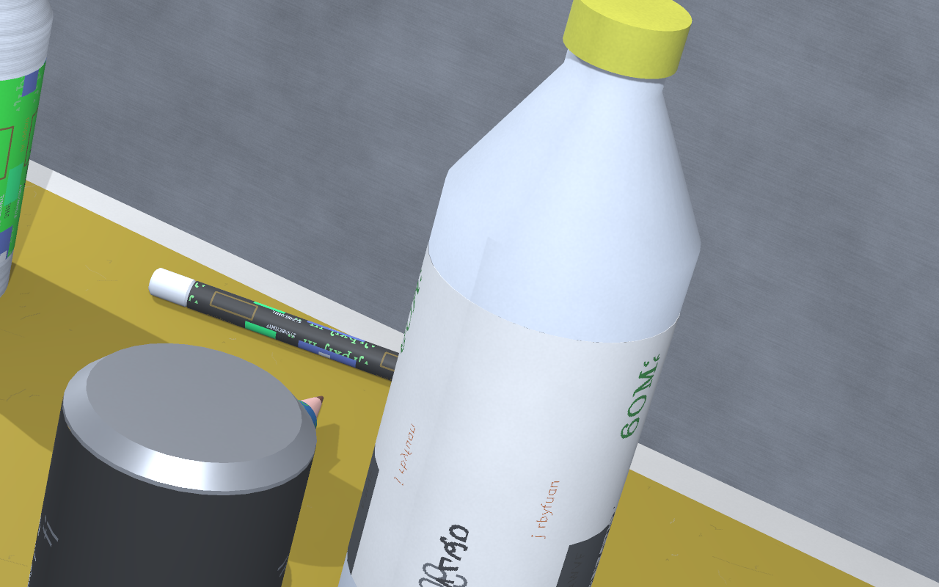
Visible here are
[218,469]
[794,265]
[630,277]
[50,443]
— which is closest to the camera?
[218,469]

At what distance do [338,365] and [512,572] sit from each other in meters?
0.176

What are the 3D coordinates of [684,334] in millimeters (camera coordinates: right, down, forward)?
(107, 20, 1140)

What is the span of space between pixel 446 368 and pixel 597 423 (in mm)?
42

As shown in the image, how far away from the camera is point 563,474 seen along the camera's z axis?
0.600m

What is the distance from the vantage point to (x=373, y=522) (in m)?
0.628

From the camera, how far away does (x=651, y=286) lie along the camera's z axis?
0.579 m

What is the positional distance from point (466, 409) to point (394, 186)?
598mm

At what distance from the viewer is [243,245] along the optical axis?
123.9 centimetres

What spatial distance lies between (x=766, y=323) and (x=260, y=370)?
654mm

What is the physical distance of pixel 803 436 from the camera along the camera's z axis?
1129 mm

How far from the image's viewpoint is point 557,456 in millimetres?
596

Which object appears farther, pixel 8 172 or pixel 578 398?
pixel 8 172

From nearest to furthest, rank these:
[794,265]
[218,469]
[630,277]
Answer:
1. [218,469]
2. [630,277]
3. [794,265]

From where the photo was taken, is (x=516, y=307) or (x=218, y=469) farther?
(x=516, y=307)

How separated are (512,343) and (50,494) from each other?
0.484 feet

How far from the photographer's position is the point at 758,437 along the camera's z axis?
3.742ft

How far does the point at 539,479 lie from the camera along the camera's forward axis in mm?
599

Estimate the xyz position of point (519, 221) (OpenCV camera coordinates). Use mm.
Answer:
(12, -18, 573)

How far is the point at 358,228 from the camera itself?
1203mm

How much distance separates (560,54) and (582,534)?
534 mm

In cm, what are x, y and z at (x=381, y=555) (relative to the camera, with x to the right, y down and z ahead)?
(-2.4, 7.1, 62.6)
